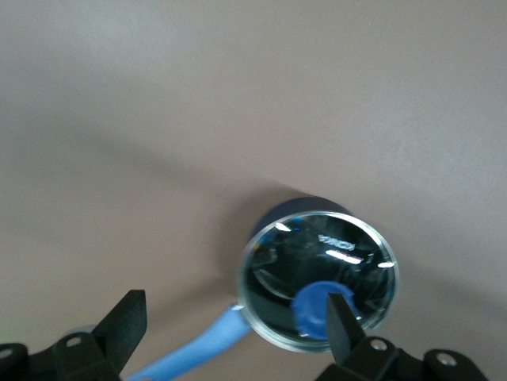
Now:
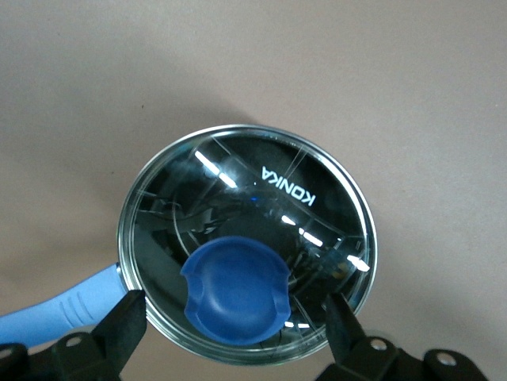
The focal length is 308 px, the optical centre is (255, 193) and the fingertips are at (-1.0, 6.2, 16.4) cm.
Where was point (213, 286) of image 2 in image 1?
[311, 312]
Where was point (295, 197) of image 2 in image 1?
[341, 247]
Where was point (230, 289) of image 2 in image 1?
[319, 309]
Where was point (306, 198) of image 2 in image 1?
[349, 247]
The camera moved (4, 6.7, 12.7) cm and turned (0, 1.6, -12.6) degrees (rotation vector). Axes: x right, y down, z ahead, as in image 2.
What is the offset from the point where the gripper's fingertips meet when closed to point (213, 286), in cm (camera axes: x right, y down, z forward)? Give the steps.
Same point in image 1: (311, 312)
Lens distortion: small
Corrected for the turn = (311, 312) rotated by (0, -1.6, 12.6) degrees = (275, 320)
Disparity in x = 275 − 213 = 62 px
Pixels from centre = 275 − 255 = 20 px
Depth = (focal length × move right − pixels from centre × move ahead) ÷ disparity = (308 × 4 − 20 × 12.7) ÷ 62 = (1232 − 254) ÷ 62 = 978 ÷ 62 = 15.8 cm
Right of the camera = (x − centre x) × depth ÷ focal length = (213 − 255) × 15.8 ÷ 308 = -2.2 cm
Down from the camera = (y − centre y) × depth ÷ focal length = (286 − 193) × 15.8 ÷ 308 = 4.8 cm
From the fingertips = (right, down, depth) − fingertips = (-2.2, 4.8, 15.8) − (-1.0, 6.2, 16.4) = (-1.2, -1.4, -0.6) cm
Between the fingers? maybe
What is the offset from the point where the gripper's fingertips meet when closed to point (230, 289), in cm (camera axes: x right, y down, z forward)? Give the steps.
Same point in image 1: (319, 309)
Lens distortion: small
Corrected for the turn = (319, 309) rotated by (0, -1.6, 12.6) degrees = (283, 319)
Disparity in x = 283 − 230 = 53 px
Pixels from centre = 283 − 255 = 28 px
Depth = (focal length × move right − pixels from centre × move ahead) ÷ disparity = (308 × 4 − 28 × 12.7) ÷ 53 = (1232 − 355.6) ÷ 53 = 876.4 ÷ 53 = 16.5 cm
Right of the camera = (x − centre x) × depth ÷ focal length = (230 − 255) × 16.5 ÷ 308 = -1.3 cm
Down from the camera = (y − centre y) × depth ÷ focal length = (289 − 193) × 16.5 ÷ 308 = 5.1 cm
From the fingertips = (right, down, depth) − fingertips = (-1.3, 5.1, 16.5) − (-1.0, 6.2, 16.4) = (-0.3, -1.1, 0.1) cm
Between the fingers? maybe
